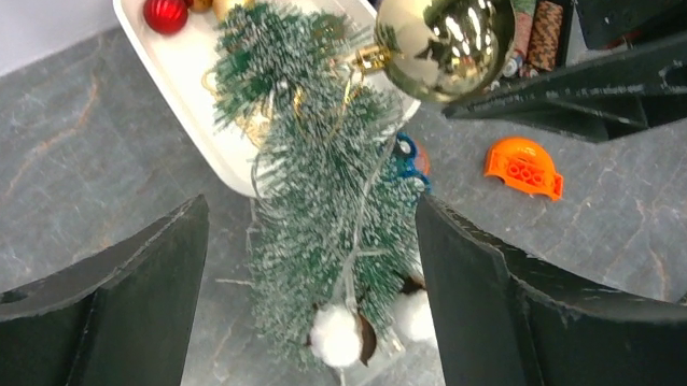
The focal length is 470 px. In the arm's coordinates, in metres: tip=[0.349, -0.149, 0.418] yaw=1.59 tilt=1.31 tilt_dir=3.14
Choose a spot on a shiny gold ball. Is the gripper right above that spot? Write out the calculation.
Shiny gold ball: at (446, 13)
Where the gripper would land: (297, 268)
Error right in the image ≈ 0.049 m
Error up in the image ≈ 0.072 m
Image right, in the arm's axes = (cos(yaw), sin(yaw)) = (cos(1.59), sin(1.59)) = (-0.019, 1.000)
Image up, in the arm's axes = (-sin(yaw), cos(yaw)) = (-1.000, -0.019)
Move = error right × image right + error up × image up = 0.049 × (-0.019, 1.000) + 0.072 × (-1.000, -0.019) = (-0.073, 0.048) m
New position = tip + move = (0.349, -0.149) + (-0.073, 0.048) = (0.276, -0.101) m
Distance to move = √((-0.073)² + 0.048²) = 0.087 m
Lined up (within 0.02 m)? 0.087 ≥ 0.02, so no
